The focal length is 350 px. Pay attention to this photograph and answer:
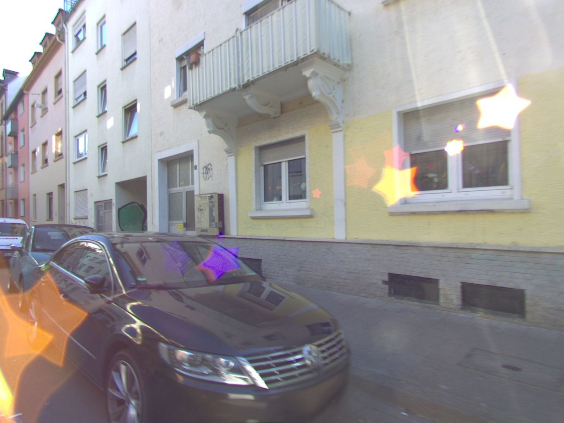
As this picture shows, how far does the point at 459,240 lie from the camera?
5.10m

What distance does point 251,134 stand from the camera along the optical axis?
27.0 feet

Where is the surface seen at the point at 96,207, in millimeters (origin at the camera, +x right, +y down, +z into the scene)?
(-8379, -168, 15499)

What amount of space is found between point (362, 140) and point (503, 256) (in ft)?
8.97

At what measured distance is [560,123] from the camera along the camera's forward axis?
4.31 metres

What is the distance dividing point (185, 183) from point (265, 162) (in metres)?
3.65

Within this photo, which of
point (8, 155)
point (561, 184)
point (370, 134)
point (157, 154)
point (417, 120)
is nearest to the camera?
point (561, 184)

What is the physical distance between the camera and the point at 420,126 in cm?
565

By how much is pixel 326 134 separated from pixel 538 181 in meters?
3.35

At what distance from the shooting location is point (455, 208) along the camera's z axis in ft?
16.7

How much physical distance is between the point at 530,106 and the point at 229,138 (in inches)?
230

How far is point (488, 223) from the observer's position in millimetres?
4864

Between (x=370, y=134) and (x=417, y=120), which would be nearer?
(x=417, y=120)

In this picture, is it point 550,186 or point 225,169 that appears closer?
point 550,186

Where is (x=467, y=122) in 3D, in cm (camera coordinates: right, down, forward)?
(266, -125, 518)

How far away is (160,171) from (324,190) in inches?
262

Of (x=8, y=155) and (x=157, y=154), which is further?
(x=8, y=155)

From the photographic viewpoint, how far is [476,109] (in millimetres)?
5128

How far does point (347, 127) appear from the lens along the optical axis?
6347 millimetres

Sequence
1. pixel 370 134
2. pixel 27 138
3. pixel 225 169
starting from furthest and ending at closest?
pixel 27 138 > pixel 225 169 > pixel 370 134

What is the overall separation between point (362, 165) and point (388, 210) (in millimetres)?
900

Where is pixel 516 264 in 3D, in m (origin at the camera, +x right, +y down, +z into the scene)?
(2.89, 0.63, 4.48)

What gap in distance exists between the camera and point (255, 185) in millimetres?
8070
